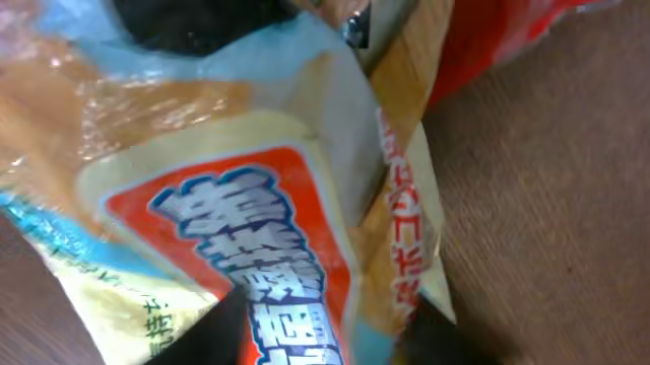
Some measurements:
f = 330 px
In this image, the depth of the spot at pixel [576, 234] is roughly 13 cm.
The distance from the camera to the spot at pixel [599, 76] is 11 cm.
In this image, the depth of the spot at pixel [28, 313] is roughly 11 cm.
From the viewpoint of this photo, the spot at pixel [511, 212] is 12 cm away.
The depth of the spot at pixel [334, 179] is 7 cm.
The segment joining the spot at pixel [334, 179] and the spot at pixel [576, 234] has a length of 11 cm.
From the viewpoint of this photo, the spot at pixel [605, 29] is 11 cm away.
